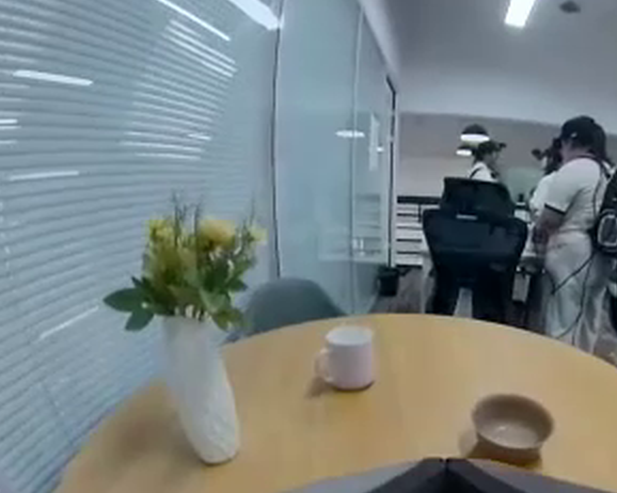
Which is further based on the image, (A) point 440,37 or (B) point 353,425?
(A) point 440,37

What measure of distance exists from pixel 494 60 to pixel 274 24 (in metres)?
3.546

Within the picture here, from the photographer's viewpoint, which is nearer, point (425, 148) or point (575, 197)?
point (575, 197)

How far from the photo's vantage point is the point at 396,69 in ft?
11.685

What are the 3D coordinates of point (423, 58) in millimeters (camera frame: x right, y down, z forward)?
(1276, -2453, 3773)

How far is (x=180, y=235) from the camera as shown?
0.388m

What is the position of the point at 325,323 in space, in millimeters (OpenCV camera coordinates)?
(39, 203, 865)

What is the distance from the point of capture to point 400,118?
13.964 ft

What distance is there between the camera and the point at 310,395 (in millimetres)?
541

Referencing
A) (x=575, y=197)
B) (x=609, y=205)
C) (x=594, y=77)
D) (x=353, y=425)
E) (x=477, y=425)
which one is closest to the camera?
(x=477, y=425)

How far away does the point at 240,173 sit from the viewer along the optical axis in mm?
1137

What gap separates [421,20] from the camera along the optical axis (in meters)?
3.581

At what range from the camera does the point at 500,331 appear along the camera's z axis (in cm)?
67.9

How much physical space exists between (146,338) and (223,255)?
51.5 centimetres

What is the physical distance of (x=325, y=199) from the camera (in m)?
1.886

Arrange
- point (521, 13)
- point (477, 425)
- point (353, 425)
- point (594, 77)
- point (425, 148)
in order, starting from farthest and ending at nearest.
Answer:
point (425, 148), point (594, 77), point (521, 13), point (353, 425), point (477, 425)

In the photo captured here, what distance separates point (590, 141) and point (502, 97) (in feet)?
9.611

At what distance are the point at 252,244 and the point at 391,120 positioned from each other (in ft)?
13.032

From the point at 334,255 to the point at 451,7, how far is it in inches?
136.99

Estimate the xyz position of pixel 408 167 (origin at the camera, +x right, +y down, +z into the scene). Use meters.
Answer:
(1.437, -1.230, 4.743)

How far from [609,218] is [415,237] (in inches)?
141.39

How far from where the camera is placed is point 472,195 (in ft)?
4.195

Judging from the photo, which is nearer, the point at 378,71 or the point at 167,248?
the point at 167,248
